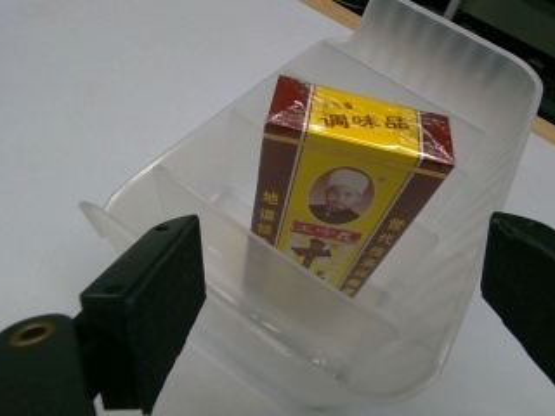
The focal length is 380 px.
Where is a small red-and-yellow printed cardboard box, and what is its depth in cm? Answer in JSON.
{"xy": [356, 163], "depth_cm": 11.9}
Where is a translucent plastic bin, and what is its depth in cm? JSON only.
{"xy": [333, 349], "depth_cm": 19.5}
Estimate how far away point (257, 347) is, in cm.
14.2
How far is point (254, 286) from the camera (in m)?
0.19
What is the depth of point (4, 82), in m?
0.26
